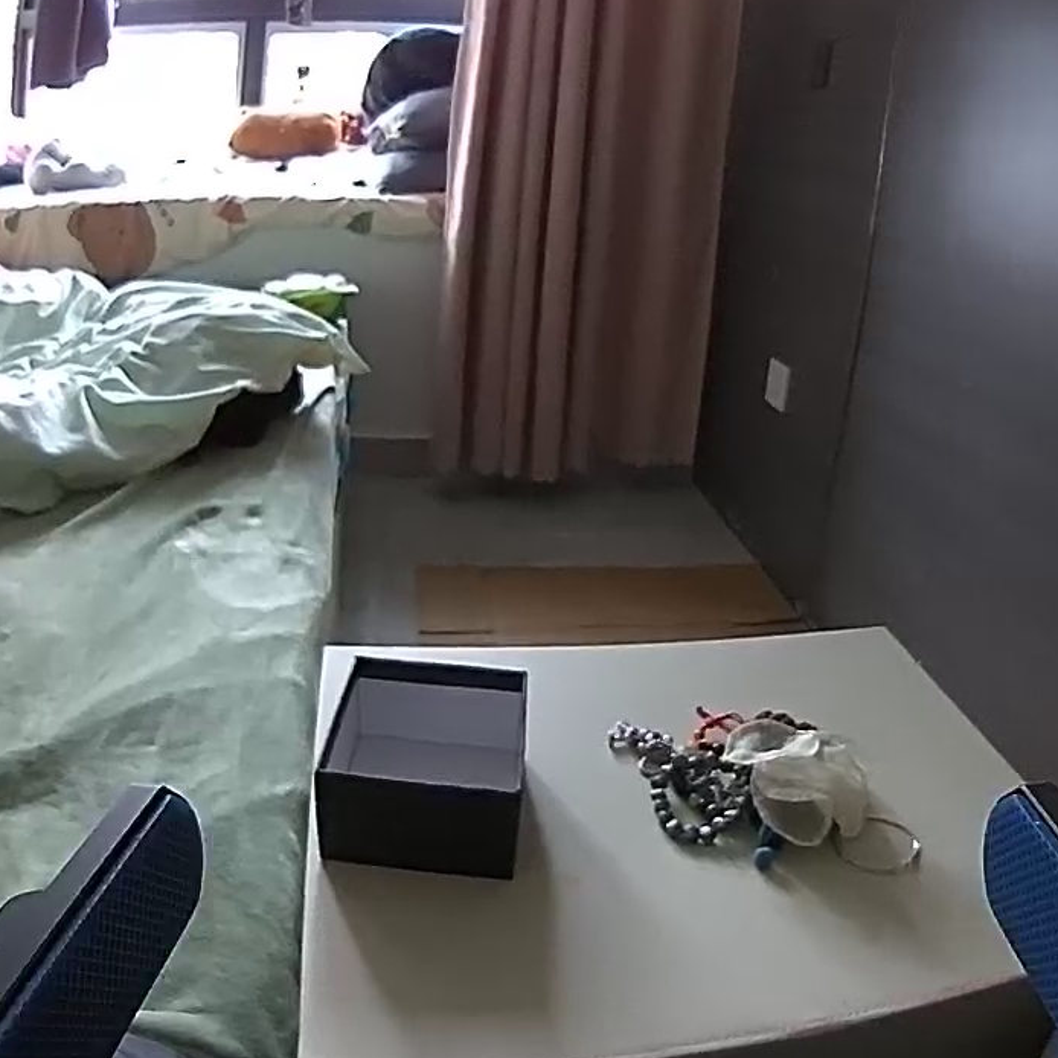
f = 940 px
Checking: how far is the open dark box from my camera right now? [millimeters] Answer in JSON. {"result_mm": 468}
